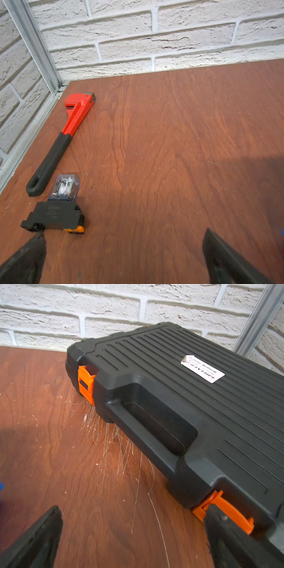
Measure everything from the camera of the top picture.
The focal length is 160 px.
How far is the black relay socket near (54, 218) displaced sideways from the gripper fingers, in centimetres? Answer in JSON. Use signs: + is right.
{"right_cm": -8.0}
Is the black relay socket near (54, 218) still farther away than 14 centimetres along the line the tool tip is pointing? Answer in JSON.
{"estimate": false}
